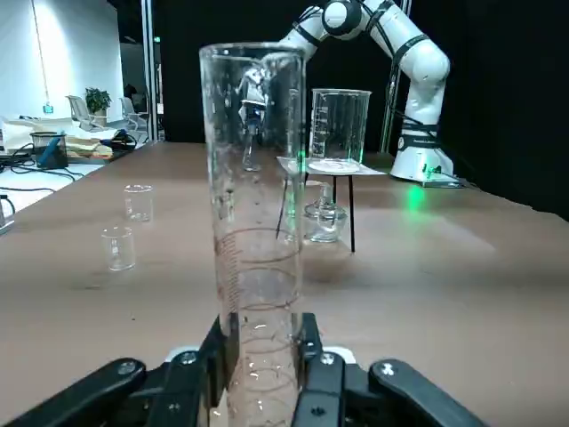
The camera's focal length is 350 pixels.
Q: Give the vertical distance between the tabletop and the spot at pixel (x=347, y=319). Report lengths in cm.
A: 0.0
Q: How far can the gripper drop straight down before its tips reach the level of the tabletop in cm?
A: 12.9
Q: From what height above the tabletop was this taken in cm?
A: 22.8
